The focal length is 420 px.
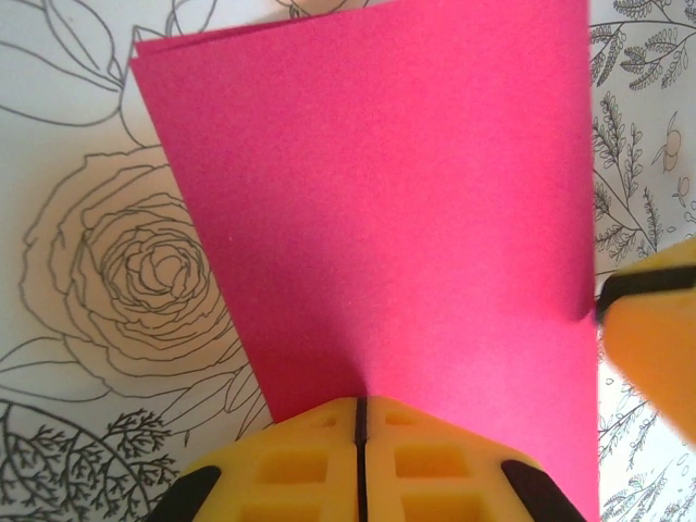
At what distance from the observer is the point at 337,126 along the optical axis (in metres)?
0.076

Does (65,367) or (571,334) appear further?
(571,334)

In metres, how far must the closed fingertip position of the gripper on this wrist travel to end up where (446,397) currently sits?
0.024

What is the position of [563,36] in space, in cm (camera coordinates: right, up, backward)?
(5.1, 5.5, -10.2)

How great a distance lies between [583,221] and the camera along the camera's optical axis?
120mm

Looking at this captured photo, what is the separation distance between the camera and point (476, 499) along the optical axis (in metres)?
0.056

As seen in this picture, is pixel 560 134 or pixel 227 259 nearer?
pixel 227 259

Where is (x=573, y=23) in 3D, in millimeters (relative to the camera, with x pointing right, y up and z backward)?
(55, 59, -103)

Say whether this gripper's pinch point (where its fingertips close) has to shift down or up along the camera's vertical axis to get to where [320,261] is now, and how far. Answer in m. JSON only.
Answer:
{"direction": "up", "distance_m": 0.034}

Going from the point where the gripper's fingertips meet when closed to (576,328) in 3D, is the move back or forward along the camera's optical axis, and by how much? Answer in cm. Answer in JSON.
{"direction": "forward", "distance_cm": 2.9}

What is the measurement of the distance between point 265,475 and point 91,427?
0.029m

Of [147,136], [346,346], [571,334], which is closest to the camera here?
[147,136]

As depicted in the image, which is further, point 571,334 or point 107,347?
point 571,334

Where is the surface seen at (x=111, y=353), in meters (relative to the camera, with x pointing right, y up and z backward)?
(-0.038, -0.015, -0.066)

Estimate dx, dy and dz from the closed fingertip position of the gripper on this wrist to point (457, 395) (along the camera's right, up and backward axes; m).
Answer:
(0.025, 0.001, -0.012)

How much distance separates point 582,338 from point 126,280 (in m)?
0.122

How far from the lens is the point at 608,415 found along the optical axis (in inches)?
6.23

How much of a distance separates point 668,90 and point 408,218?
0.363 feet

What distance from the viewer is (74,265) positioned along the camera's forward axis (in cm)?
6.1

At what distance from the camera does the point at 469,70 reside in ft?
0.288

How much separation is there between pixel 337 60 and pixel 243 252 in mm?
37

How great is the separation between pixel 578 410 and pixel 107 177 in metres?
0.146

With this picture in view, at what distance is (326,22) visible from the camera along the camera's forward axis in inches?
2.82

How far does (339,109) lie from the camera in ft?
0.248

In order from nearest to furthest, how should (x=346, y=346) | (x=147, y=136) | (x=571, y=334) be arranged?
(x=147, y=136), (x=346, y=346), (x=571, y=334)

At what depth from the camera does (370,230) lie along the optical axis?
84mm

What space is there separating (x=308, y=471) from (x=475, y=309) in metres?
0.054
